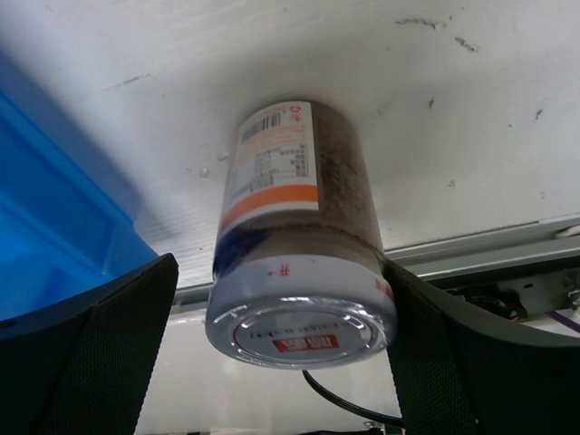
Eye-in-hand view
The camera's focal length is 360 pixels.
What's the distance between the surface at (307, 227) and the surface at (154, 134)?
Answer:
0.103 m
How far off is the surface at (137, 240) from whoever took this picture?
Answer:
0.187 m
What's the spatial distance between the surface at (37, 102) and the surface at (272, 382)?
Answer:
0.413 m
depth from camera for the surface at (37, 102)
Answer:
0.153 m
